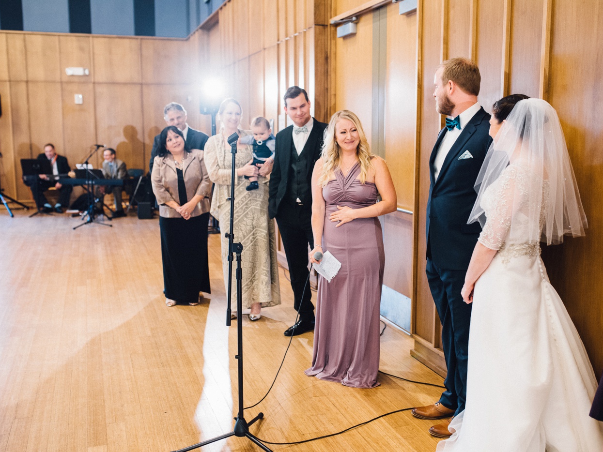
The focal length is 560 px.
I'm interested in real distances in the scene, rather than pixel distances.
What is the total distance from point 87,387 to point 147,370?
1.25 ft

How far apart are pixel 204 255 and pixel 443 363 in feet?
7.95

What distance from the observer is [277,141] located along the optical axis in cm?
423

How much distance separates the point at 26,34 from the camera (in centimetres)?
1157

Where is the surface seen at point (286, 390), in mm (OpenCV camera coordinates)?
(-88, 966, 3297)

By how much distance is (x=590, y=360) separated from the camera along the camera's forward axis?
247 cm

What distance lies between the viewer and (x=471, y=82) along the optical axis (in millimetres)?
2712

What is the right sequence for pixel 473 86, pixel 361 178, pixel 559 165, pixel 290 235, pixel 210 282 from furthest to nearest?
pixel 210 282, pixel 290 235, pixel 361 178, pixel 473 86, pixel 559 165

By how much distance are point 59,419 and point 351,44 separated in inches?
150

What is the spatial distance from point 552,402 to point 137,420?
2.04 metres

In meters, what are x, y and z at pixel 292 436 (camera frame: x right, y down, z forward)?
(-0.05, 1.04, 2.79)

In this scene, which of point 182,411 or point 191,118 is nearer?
point 182,411

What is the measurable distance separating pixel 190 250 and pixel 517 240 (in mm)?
3248

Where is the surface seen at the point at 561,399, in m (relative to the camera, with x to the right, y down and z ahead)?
(1.07, 0.71, 2.29)

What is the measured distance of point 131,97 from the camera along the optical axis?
12196 mm

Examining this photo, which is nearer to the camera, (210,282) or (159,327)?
(159,327)

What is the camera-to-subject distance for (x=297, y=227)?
421 cm

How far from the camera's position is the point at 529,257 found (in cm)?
235

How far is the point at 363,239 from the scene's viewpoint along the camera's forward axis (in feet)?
11.0

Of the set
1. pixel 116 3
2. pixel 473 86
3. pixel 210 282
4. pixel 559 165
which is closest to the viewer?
pixel 559 165

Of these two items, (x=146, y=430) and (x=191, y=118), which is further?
(x=191, y=118)

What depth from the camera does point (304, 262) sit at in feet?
14.3

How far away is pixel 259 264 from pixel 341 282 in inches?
51.0
